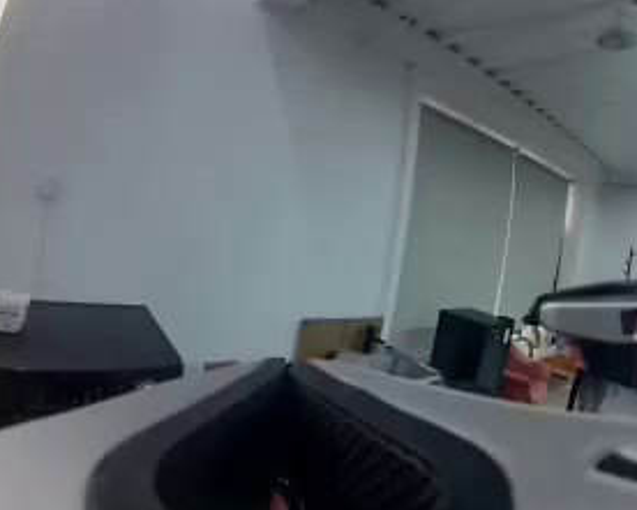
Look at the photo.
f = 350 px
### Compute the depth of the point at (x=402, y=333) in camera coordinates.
about 271.5 centimetres

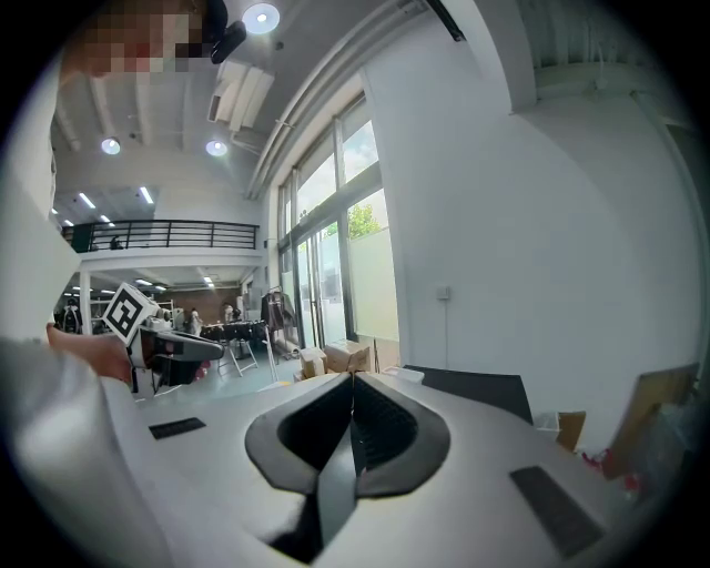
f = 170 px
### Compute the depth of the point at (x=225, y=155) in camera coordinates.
about 348.9 centimetres

